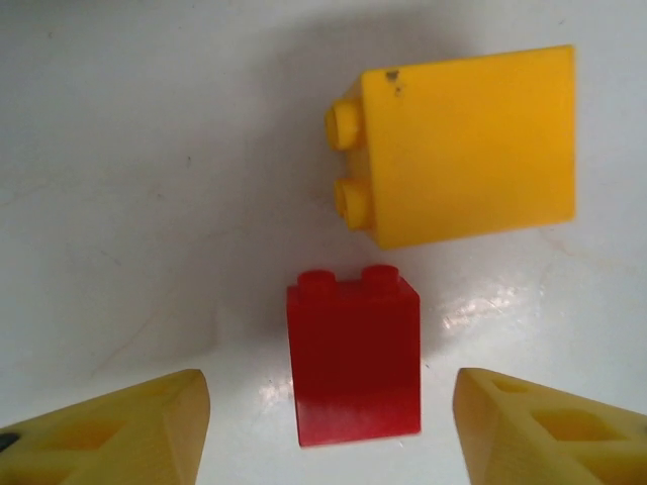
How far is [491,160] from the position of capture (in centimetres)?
7.2

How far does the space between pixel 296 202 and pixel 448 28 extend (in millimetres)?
56

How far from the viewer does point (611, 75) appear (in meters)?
0.10

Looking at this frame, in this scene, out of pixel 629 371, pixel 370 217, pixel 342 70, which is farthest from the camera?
pixel 629 371

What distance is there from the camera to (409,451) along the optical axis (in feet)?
0.40

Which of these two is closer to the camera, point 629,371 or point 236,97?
point 236,97

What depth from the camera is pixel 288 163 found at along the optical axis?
0.327ft

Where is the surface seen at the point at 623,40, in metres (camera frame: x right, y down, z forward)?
(0.076, -0.051, 0.100)

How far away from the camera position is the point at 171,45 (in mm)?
92

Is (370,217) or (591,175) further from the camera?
(591,175)

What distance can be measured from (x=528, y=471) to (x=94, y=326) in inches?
4.05

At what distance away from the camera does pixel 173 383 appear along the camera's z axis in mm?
84

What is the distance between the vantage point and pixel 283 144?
9.9cm

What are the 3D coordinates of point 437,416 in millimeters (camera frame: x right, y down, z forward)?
(34, 53, 119)

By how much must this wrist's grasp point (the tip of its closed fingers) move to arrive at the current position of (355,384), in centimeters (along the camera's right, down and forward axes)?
(0.6, 0.0, 0.4)

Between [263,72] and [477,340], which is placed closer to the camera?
[263,72]

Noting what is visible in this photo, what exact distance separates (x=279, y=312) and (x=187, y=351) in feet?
0.09

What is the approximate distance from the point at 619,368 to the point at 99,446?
5.55 inches

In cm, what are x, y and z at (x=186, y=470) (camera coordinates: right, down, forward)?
(-2.9, 4.8, 8.2)

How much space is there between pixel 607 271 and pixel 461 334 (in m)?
0.05

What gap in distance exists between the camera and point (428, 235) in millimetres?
74

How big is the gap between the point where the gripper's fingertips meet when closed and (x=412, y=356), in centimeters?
2.2

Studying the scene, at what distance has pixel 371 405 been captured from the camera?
0.324 feet

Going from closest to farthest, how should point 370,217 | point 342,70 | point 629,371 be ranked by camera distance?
point 370,217
point 342,70
point 629,371

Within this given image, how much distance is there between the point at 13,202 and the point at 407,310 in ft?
0.33

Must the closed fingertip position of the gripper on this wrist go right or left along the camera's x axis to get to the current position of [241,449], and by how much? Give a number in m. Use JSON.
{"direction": "left", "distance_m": 0.026}

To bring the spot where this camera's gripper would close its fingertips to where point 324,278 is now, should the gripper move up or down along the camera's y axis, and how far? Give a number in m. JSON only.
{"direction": "up", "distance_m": 0.026}
